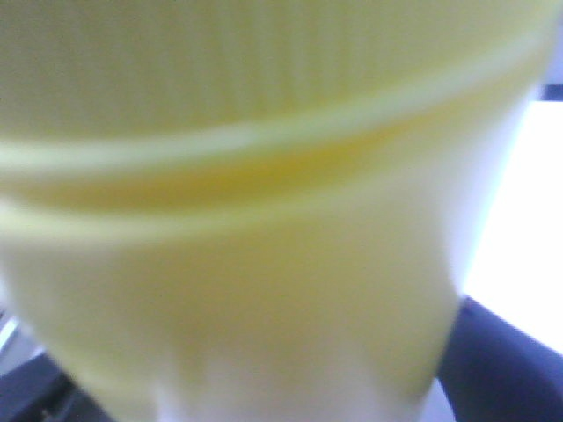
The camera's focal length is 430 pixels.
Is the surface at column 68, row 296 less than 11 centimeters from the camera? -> no
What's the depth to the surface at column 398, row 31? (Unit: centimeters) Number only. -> 26.4
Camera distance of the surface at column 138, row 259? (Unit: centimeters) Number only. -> 18.6
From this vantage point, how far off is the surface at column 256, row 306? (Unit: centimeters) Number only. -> 16.5
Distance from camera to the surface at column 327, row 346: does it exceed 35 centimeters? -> no
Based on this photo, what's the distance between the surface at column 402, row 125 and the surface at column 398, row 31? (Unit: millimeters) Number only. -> 62
